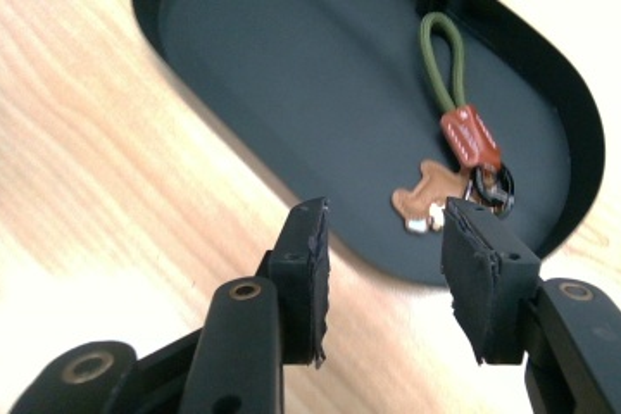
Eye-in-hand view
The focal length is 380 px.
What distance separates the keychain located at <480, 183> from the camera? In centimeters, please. The camera is 19.8 cm from the keychain located at <480, 183>.
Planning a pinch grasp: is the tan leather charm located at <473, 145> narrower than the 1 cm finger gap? no
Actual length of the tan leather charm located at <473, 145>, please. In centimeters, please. I make the tan leather charm located at <473, 145> about 3.7 cm.
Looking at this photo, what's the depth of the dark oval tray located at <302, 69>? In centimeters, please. It's 23.3 cm away.
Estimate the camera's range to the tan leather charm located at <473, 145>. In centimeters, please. Roughly 20.0 cm from the viewpoint.
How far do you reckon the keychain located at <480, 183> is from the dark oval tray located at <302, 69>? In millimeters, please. Looks like 128 mm.
